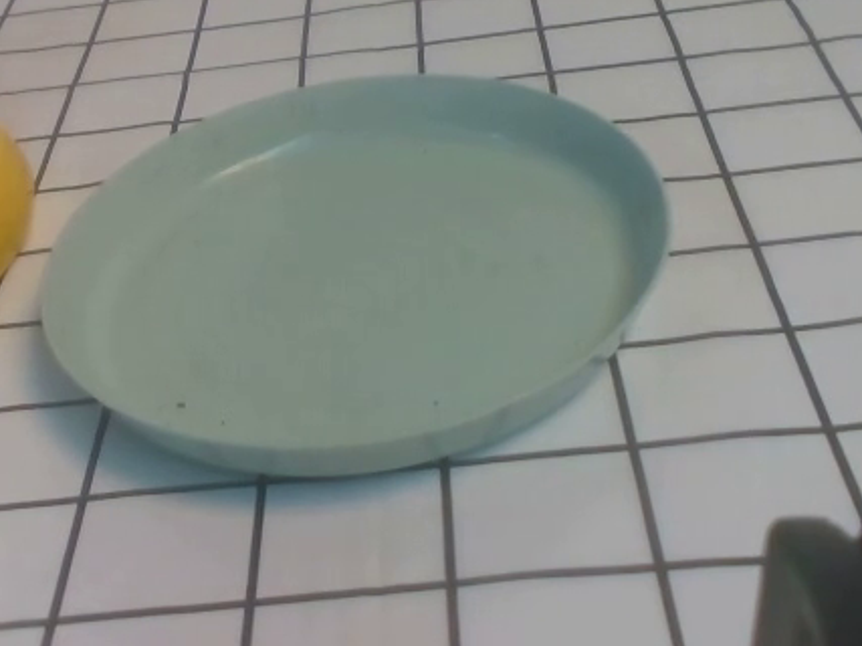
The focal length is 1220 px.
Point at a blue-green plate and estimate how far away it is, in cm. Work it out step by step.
Position in the image: (356, 269)
Endpoints: (43, 322), (669, 233)
Apparent span = √((669 - 43)² + (322 - 233)²) = 632 px
Actual span ≈ 19.2 cm
Depth = focal length × actual span / apparent span = 1220 × 19.2 / 632 = 37.1 cm
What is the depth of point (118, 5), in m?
0.594
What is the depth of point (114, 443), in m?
0.359
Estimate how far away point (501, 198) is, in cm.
41.7
